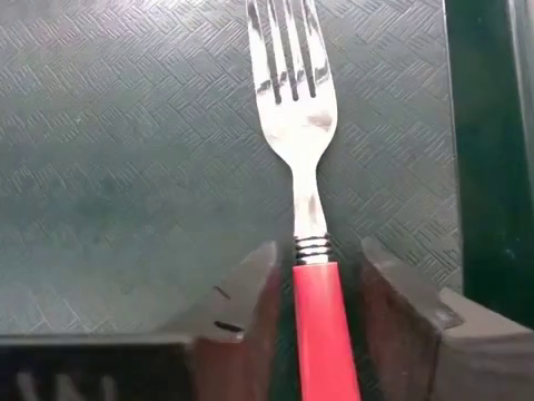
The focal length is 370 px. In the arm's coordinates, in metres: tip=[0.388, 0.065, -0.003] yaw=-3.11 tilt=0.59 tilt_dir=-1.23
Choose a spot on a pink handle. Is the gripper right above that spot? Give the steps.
Pink handle: pixel (323, 323)
Spot straight below the gripper: (325, 262)
Gap right in the picture ≈ 0.000 m
Gap up in the picture ≈ -0.017 m
Picture right, in the arm's axes = (cos(yaw), sin(yaw)) = (cos(-3.11), sin(-3.11)) = (-1.000, -0.032)
Picture up, in the arm's axes = (-sin(yaw), cos(yaw)) = (0.032, -1.000)
Move = gap right × picture right + gap up × picture up = 0.000 × (-1.000, -0.032) + (-0.017) × (0.032, -1.000) = (-0.001, 0.017) m
Target = tip + move = (0.388, 0.065) + (-0.001, 0.017) = (0.387, 0.082) m
Distance to move = √((-0.001)² + 0.017²) = 0.017 m
Lined up (within 0.02 m)? 0.017 < 0.02, so yes
